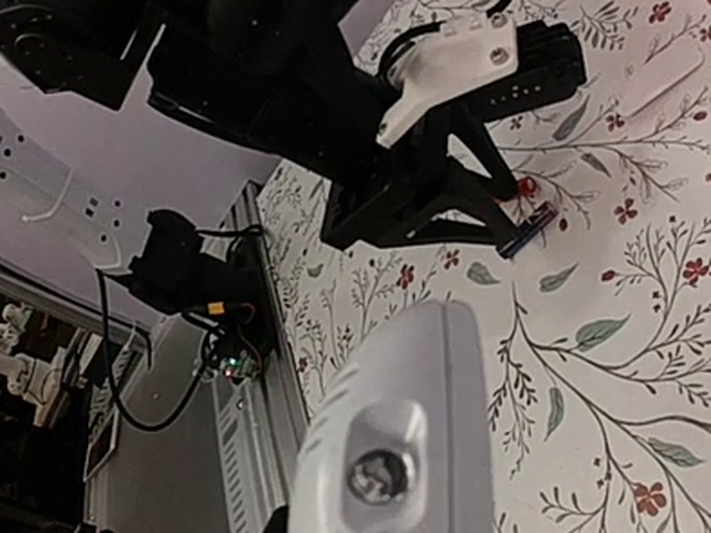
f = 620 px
Between the spot at (x=345, y=194) and the spot at (x=154, y=273), the nearer to the camera turns out to be the spot at (x=345, y=194).
Of the spot at (x=517, y=304) and the spot at (x=105, y=369), the more remote from the camera is the spot at (x=105, y=369).
The image puts the spot at (x=632, y=129) at a depth of 31.5 centimetres.
Straight-line distance, the spot at (x=154, y=273) to the spot at (x=15, y=147): 17.4 centimetres.
The estimated depth of the spot at (x=15, y=147) from the camera is 43.3 centimetres.
The 3D distance between the spot at (x=632, y=129) and the spot at (x=345, y=194) comes to 16.5 centimetres.
The spot at (x=105, y=369) and the spot at (x=517, y=304) are 81.7 centimetres apart.
The camera is separated from the spot at (x=76, y=286) by 82.6 centimetres.
